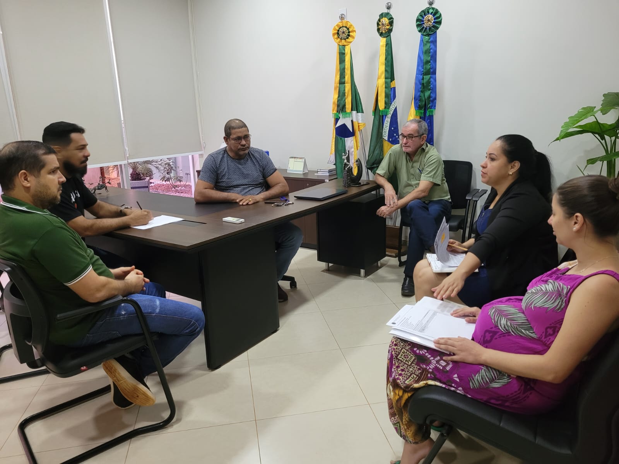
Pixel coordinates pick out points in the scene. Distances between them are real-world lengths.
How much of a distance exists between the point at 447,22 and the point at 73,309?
11.3 ft

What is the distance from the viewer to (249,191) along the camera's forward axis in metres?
3.15

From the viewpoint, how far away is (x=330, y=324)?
2715 millimetres

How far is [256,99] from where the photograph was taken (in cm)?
483

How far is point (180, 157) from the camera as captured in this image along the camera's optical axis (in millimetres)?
5430

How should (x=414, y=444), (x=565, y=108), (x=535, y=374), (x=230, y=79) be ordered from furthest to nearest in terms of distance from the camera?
(x=230, y=79) → (x=565, y=108) → (x=414, y=444) → (x=535, y=374)

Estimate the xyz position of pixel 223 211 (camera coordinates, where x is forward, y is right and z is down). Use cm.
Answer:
(265, -54, -13)

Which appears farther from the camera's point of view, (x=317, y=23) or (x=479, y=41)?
(x=317, y=23)

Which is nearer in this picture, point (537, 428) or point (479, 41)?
point (537, 428)

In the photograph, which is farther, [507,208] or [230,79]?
[230,79]

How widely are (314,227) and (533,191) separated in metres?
2.45

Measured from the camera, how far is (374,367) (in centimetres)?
223

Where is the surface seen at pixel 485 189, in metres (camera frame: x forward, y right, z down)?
(3.38, 1.40, -0.34)

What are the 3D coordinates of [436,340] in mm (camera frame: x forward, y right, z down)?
(1312, 394, 338)

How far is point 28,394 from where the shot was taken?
6.88ft

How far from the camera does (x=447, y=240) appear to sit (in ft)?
6.57

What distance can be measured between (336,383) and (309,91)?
10.4ft

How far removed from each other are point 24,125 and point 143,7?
1.83m

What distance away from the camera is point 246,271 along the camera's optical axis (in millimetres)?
2332

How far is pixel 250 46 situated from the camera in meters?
4.72

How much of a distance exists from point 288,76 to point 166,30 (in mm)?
1593

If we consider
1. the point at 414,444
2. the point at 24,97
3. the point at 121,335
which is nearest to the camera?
the point at 414,444

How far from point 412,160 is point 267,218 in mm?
1538
